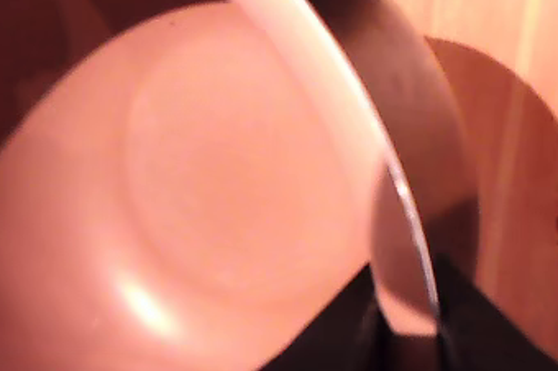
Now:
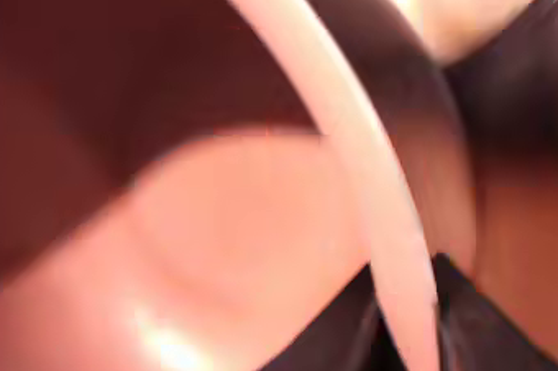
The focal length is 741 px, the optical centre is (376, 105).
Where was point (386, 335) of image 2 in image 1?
moved
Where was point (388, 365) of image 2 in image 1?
on the gripper
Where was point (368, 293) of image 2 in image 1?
on the gripper
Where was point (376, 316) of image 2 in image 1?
on the gripper
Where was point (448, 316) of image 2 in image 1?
on the gripper
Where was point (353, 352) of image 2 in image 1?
on the gripper
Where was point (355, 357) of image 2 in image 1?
on the gripper
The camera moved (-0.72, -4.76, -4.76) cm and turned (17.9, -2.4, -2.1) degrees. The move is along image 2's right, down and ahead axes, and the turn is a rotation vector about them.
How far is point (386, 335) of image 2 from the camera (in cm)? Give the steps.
Same point in image 1: it moved, so can't triangulate
Estimated depth: about 11.4 cm
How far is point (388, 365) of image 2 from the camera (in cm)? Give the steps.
Same point in image 1: it moves with the camera, so can't triangulate
Estimated depth: about 10.8 cm
